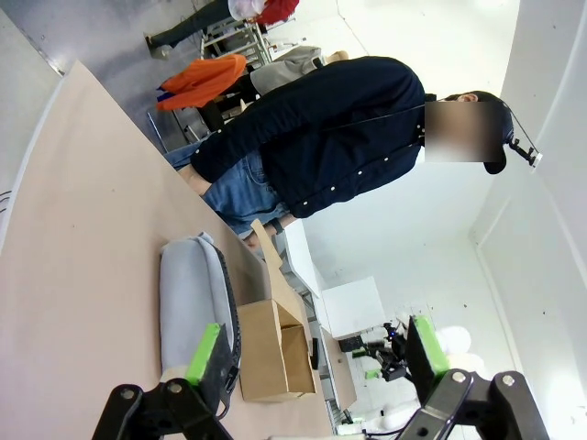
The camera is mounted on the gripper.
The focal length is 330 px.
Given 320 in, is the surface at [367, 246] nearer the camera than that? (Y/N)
Y

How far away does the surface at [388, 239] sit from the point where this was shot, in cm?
about 320.1 cm

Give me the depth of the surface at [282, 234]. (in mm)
about 1437 mm

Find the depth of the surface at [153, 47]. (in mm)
about 2316 mm

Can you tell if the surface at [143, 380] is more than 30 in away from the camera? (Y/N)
N

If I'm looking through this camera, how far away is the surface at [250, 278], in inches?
about 31.5 in

